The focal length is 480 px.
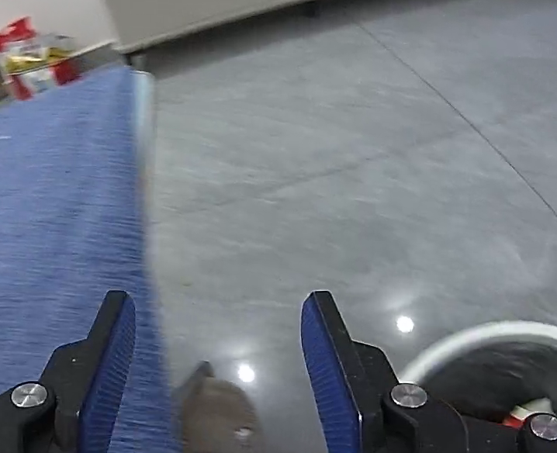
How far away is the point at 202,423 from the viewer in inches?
22.89

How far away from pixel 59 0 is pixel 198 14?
2.051 ft

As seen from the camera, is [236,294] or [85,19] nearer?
[236,294]

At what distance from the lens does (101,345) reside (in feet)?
0.30

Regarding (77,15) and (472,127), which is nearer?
(472,127)

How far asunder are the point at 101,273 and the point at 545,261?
74.3 cm

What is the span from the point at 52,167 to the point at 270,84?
3.665 ft

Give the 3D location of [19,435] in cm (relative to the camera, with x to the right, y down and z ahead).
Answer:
(-4.0, 3.5, 6.4)

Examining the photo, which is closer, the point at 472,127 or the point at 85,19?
the point at 472,127

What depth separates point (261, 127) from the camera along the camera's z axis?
1.22 metres

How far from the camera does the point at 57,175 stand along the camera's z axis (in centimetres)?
34.3

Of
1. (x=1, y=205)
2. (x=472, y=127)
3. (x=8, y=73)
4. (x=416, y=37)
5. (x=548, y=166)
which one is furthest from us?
(x=8, y=73)

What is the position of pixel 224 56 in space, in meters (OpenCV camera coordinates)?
(-0.185, -0.605, 1.625)

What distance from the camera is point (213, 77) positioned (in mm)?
1521

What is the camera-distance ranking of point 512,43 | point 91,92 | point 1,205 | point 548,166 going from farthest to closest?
1. point 512,43
2. point 548,166
3. point 91,92
4. point 1,205

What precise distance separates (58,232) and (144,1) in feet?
4.80

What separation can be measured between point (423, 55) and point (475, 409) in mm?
1167

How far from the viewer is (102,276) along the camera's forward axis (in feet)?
0.83

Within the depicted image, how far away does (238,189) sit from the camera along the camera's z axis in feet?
3.45

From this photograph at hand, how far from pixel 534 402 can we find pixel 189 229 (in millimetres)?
746

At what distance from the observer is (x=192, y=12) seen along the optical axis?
1555mm

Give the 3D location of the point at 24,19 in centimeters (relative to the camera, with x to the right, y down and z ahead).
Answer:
(-94.7, -77.7, 150.0)

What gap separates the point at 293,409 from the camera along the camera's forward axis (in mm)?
657
